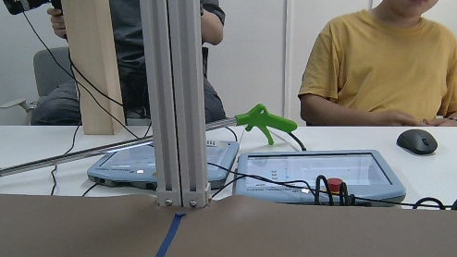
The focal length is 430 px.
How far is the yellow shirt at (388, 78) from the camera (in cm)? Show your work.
True size ≈ 27.7 cm
Edges: (384, 109), (397, 28)
Size in pixels = √((397 − 384)² + (109 − 28)²) = 82 px
Distance = focal length × true size ÷ size in pixels = 430 × 27.7 ÷ 82 = 145.3 cm
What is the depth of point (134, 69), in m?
1.501
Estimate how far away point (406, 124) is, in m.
1.307
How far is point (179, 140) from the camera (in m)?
0.521
